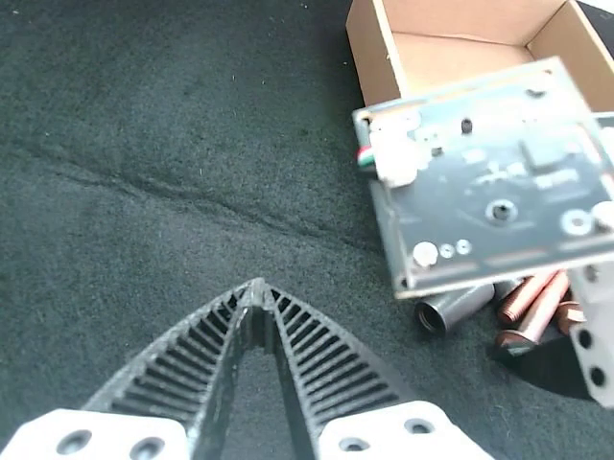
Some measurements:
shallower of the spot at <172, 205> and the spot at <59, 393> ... the spot at <59, 393>
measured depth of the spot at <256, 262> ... 188mm
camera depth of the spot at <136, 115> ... 207mm
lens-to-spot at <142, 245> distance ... 179mm
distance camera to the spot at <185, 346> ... 97mm
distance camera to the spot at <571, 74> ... 262mm
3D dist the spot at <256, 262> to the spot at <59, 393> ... 85mm
